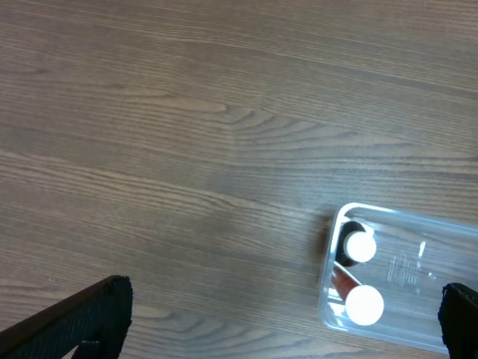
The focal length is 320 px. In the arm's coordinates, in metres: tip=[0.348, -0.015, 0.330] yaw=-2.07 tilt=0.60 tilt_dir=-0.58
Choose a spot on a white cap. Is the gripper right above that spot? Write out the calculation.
White cap: pixel (364, 300)
Spot straight below the gripper: (270, 242)
Offset right in the image ≈ 0.083 m
Offset up in the image ≈ -0.044 m
Image right, in the arm's axes = (cos(yaw), sin(yaw)) = (cos(-2.07), sin(-2.07)) = (-0.479, -0.878)
Image up, in the arm's axes = (-sin(yaw), cos(yaw)) = (0.878, -0.479)
Move = offset right × image right + offset up × image up = 0.083 × (-0.479, -0.878) + (-0.044) × (0.878, -0.479) = (-0.078, -0.052) m
Target = tip + move = (0.348, -0.015) + (-0.078, -0.052) = (0.270, -0.067) m
Length of the move = √((-0.078)² + (-0.052)²) = 0.094 m
Lined up (within 0.02 m)? 0.094 ≥ 0.02, so no
